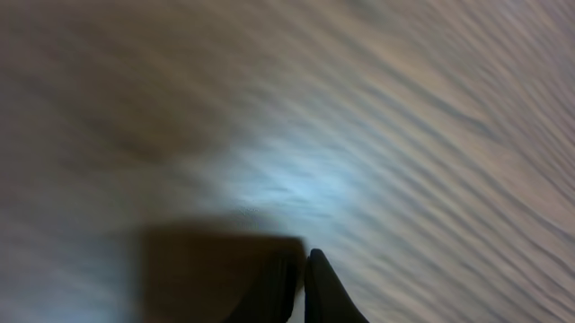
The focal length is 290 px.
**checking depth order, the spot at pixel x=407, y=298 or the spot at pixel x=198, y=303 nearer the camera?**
spot at pixel x=198, y=303

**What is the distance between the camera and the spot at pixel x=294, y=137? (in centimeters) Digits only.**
9.8

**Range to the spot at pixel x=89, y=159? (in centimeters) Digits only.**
8.1

